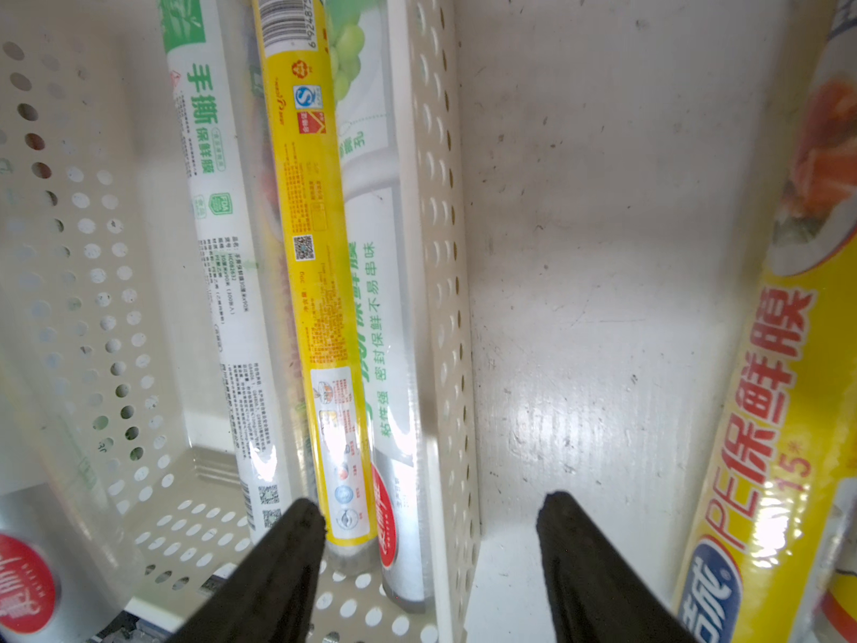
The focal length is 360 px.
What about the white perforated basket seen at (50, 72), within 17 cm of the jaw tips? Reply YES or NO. NO
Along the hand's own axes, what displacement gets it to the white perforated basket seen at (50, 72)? 22.1 cm left, then 11.3 cm up, then 18.2 cm forward
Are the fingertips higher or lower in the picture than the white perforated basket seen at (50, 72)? lower
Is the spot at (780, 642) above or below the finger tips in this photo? below
